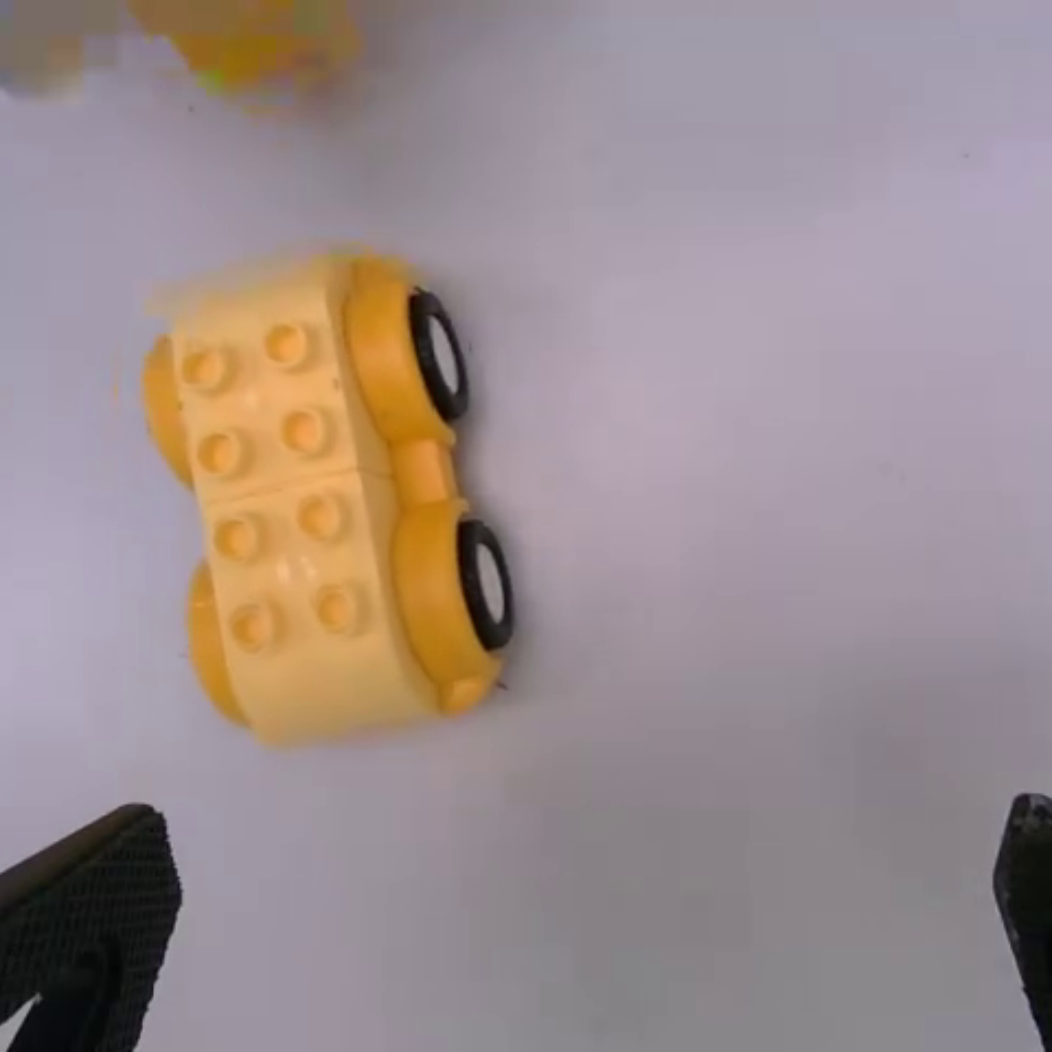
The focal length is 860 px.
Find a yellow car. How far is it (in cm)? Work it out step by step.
Pixel: (351, 608)
Edge pixels: (285, 268), (371, 727)
Size in pixels = √((371 - 285)² + (727 - 268)²) = 467 px
True size ≈ 8.7 cm
Depth = focal length · true size / size in pixels = 860 · 8.7 / 467 = 16.0 cm
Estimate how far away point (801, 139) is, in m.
0.183
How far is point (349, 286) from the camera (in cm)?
16.5
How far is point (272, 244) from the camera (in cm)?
19.9
